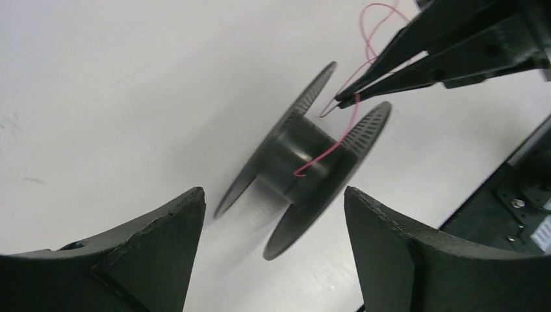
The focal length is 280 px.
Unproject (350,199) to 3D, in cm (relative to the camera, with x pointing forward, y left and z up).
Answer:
(13.9, -3.5, -2.0)

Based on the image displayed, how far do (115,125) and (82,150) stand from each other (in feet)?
0.166

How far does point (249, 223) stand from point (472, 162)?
0.354 meters

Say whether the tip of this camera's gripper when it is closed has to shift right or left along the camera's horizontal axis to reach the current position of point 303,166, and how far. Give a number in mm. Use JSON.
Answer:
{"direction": "right", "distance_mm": 23}

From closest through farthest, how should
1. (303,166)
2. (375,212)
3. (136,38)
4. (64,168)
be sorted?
1. (375,212)
2. (303,166)
3. (64,168)
4. (136,38)

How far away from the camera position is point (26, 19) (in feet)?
1.274

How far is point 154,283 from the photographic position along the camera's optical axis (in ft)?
0.287

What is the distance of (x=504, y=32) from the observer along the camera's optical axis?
127mm

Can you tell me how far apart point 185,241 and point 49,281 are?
6.7 cm

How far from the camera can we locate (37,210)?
0.343m

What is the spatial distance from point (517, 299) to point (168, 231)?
9.4 cm

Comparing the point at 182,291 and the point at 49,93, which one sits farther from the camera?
the point at 49,93

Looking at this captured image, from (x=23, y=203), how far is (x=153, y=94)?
0.673 ft

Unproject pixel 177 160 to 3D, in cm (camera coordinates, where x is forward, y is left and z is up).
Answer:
(37.7, 13.7, -0.2)

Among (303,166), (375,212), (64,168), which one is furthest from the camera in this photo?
(64,168)

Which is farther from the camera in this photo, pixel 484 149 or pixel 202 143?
pixel 484 149

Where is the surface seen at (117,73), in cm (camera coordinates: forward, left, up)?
(39.0, 22.5, 12.0)

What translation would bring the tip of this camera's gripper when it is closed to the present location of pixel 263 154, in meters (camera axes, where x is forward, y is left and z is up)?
(0.106, 0.013, 0.023)

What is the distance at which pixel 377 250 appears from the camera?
0.332 feet

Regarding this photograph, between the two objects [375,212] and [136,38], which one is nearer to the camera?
[375,212]

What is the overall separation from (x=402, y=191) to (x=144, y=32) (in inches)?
17.39

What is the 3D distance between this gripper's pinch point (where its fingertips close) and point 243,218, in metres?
0.236

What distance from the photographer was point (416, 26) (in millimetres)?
159

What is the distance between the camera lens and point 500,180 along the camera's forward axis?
43.7cm

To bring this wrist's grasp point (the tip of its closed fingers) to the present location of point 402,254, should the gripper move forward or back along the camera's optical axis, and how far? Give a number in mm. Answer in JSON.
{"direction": "back", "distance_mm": 68}

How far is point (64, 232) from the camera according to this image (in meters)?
0.341

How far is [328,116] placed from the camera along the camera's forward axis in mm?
419
